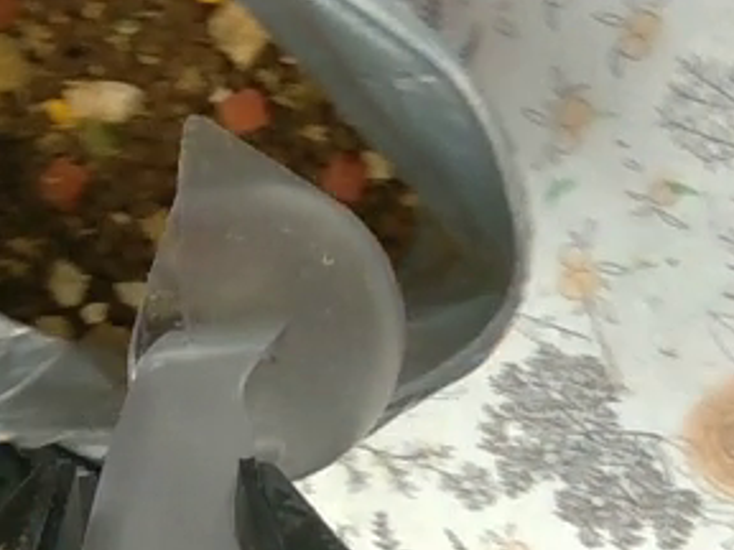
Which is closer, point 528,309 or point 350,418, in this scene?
point 350,418

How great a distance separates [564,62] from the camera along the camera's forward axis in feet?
1.373

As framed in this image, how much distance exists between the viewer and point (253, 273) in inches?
7.43

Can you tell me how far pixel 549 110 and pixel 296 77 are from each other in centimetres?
11.1

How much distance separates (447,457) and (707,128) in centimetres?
15.0

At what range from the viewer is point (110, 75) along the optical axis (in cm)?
35.9

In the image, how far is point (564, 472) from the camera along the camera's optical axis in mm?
419

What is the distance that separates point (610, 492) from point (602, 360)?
48 mm

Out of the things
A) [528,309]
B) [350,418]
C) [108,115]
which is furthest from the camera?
[528,309]

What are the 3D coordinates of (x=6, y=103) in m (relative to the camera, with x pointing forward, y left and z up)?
(0.358, 0.121, 0.058)

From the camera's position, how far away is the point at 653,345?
15.96 inches

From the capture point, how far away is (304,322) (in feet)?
0.619

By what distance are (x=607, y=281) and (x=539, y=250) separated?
0.027m

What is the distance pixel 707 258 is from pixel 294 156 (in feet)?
0.482

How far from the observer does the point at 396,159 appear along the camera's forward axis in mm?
288

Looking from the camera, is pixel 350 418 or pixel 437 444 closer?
pixel 350 418

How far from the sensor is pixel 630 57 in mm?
409

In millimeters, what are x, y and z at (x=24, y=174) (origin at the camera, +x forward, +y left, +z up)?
(366, 117, 35)

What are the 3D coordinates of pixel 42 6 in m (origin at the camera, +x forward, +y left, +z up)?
(0.350, 0.105, 0.087)

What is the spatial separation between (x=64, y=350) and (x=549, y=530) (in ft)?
0.657

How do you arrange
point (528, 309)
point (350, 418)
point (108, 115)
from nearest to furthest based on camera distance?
point (350, 418) → point (108, 115) → point (528, 309)

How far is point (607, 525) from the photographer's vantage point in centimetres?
41.2
